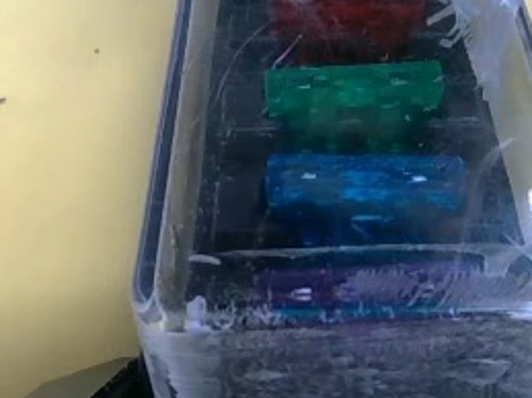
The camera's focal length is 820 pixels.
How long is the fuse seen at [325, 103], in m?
Roughly 0.018 meters.

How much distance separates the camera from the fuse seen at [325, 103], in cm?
I'd say 8.5 centimeters.

